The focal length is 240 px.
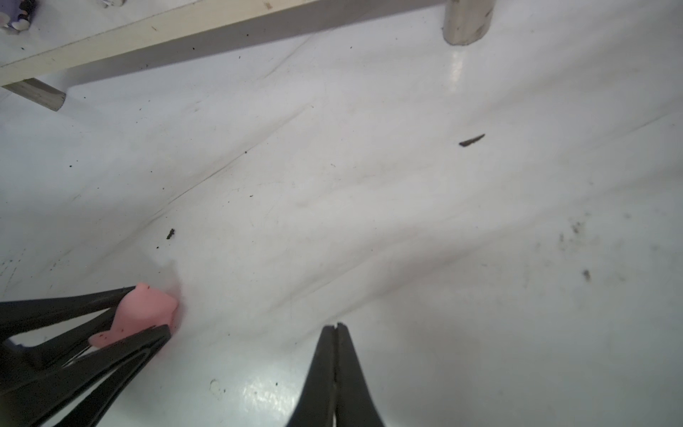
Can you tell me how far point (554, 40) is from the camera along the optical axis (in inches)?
5.03

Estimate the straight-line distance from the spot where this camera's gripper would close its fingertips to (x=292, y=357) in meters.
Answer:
0.055

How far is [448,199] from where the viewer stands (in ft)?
0.415

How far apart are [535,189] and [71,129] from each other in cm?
43.9

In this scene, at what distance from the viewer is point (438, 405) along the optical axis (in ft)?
0.352

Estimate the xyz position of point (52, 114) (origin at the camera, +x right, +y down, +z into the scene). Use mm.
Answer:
(-358, -103, 303)

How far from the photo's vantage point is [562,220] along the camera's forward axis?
0.109m

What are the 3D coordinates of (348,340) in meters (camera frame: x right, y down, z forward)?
(0.006, 0.045, 0.082)

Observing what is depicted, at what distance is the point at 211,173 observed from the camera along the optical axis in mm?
187

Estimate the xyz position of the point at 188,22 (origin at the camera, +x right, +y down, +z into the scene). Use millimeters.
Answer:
(-87, -101, 144)

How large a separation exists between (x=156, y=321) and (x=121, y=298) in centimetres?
2.6

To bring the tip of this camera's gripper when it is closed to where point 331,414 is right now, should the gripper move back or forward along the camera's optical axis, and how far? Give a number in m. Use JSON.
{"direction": "back", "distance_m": 0.036}

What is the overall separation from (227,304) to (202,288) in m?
0.024

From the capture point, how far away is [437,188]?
129 millimetres

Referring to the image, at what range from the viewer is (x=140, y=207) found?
205 mm

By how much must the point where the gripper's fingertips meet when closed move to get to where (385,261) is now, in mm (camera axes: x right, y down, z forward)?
(30, -20, 35)

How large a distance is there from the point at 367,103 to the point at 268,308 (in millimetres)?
136

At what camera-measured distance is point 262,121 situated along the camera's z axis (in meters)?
0.183

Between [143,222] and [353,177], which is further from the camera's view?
[143,222]

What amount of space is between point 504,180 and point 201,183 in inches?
7.96

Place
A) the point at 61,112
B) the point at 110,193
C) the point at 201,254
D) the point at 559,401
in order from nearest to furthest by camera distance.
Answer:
the point at 559,401, the point at 201,254, the point at 110,193, the point at 61,112

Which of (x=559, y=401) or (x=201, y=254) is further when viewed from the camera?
(x=201, y=254)

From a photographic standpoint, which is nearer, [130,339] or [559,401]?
[559,401]

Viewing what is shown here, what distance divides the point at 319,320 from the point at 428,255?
2.68 inches

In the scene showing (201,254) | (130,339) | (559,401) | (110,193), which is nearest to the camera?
(559,401)

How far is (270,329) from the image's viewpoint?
0.464 feet

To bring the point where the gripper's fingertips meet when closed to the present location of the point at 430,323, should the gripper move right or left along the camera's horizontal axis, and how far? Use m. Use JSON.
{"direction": "right", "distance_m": 0.049}
